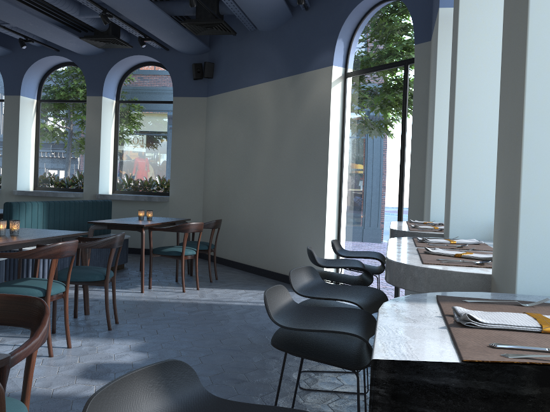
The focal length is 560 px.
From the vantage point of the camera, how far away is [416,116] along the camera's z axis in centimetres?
546

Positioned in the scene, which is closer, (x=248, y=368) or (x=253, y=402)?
(x=253, y=402)

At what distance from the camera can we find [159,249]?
21.3 feet

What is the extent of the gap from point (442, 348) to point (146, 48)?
375 inches

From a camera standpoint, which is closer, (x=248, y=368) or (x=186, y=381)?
(x=186, y=381)

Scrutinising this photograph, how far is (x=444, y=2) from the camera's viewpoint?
4353 mm

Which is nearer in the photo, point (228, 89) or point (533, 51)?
point (533, 51)

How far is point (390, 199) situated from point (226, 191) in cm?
334

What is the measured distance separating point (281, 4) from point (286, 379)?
186 inches

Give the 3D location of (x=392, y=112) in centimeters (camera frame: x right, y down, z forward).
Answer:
(126, -101, 603)

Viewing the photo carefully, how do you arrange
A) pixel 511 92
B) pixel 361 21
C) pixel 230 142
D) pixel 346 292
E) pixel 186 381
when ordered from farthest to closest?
1. pixel 230 142
2. pixel 361 21
3. pixel 346 292
4. pixel 511 92
5. pixel 186 381

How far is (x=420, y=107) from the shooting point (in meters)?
5.42

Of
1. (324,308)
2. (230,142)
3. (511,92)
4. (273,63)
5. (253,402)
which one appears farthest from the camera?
(230,142)

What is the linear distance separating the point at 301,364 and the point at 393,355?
1950mm

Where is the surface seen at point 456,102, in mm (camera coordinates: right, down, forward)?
(918, -525, 2838)

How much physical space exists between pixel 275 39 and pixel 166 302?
387cm

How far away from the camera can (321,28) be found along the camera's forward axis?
6.75m

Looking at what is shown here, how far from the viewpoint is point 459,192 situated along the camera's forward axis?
2846 millimetres

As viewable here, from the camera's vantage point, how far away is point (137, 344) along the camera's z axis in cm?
429

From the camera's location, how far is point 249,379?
3.59 meters

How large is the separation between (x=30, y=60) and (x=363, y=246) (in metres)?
7.13

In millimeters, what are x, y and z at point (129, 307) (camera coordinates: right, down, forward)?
(-1415, 987, 5538)

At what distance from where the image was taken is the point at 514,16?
1.42 m
